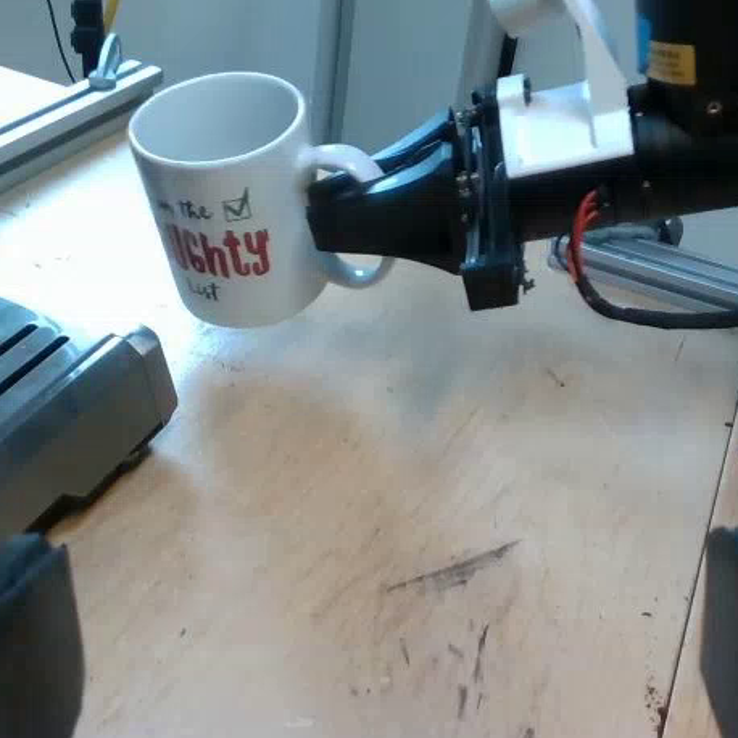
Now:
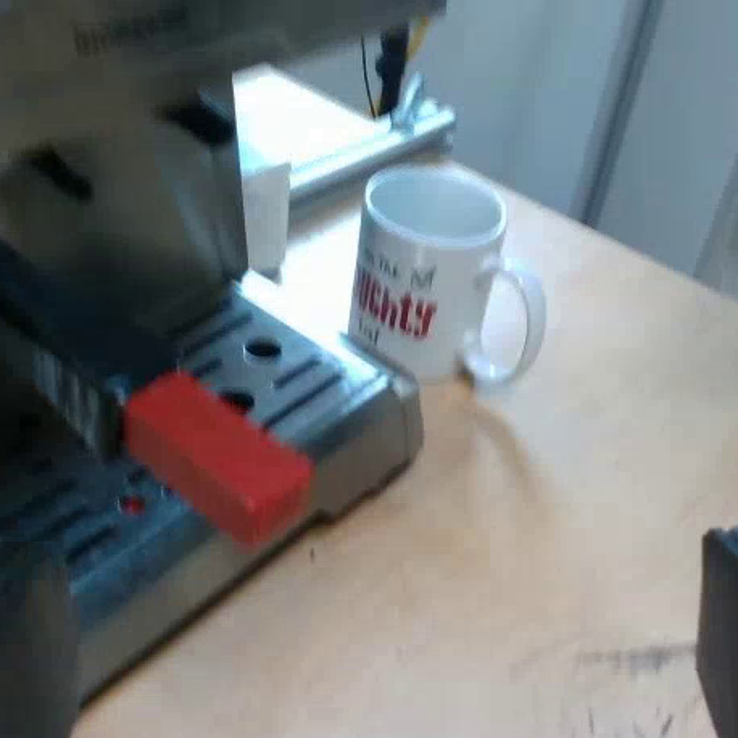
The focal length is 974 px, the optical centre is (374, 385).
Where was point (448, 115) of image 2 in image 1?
[154, 68]
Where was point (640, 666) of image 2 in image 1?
[445, 584]
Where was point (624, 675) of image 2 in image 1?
[431, 597]
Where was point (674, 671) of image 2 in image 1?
[480, 581]
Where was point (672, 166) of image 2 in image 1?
[397, 118]
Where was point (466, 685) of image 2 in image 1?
[266, 649]
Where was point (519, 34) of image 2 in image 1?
[222, 2]
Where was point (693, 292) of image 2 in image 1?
hidden
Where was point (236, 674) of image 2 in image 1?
out of view
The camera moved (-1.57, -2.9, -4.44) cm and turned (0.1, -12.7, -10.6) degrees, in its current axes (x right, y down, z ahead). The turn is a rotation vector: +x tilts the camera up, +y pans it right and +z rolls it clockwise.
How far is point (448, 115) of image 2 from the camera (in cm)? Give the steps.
Match in image 1: (154, 68)
Lens distortion: small
Corrected for the turn = (154, 68) rotated by (-0.1, 12.7, 10.6) degrees = (433, 61)
Parallax in y = 61 - 115 = -54 px
Pixels from centre = 61 - 385 = -324 px
Depth = (focal length * move down - pixels from centre * move ahead) / parallax = (974 * (-2.9) - (-324) * (-4.44)) / (-54) = (-2824.6 - 1438.56) / (-54) = -4263.16 / (-54) = 78.9 cm
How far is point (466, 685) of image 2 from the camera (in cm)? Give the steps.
Match in image 1: (266, 649)
Lens distortion: small
Corrected for the turn = (266, 649) rotated by (-0.1, 12.7, 10.6) degrees = (435, 645)
Parallax in y = 645 - 685 = -40 px
Pixels from centre = 645 - 385 = 260 px
Depth = (focal length * move down - pixels from centre * move ahead) / parallax = (974 * (-2.9) - 260 * (-4.44)) / (-40) = (-2824.6 - (-1154.4)) / (-40) = -1670.2 / (-40) = 41.8 cm
